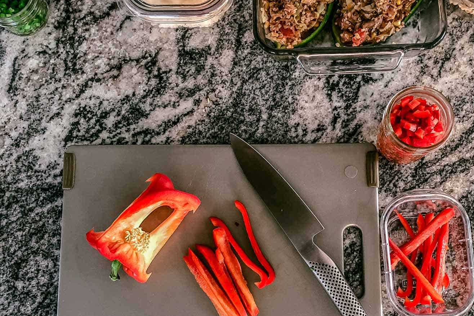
What distance separates the glass jar of diced red pepper seen at (414,124) from the camera? (Unit: centimeters) Answer in a sentence.

It's about 78.0 centimetres away.

Estimate depth: the red bell pepper piece seen at (134,236). (Unit: centimeters) Tell me briefly.

Roughly 79.3 centimetres.

The glass jar of diced red pepper seen at (414,124) is how far from the red bell pepper piece seen at (134,236)? (Unit: centimeters) Answer in a sentence.

My estimate is 32.6 centimetres.

I need the actual distance from the clear plastic container with red pepper strips seen at (454,256) to the chef's knife seen at (302,233), not the on-screen one. (Unit: centimeters) Answer in a sentence.

The distance is about 17.7 centimetres.

Guess how far the chef's knife is from the lens. (Unit: centimeters) Tell me briefly.

82.3 centimetres from the camera.

Find the depth of the clear plastic container with red pepper strips seen at (454,256). (Unit: centimeters) Tell me briefly.

Depth: 83.4 centimetres.

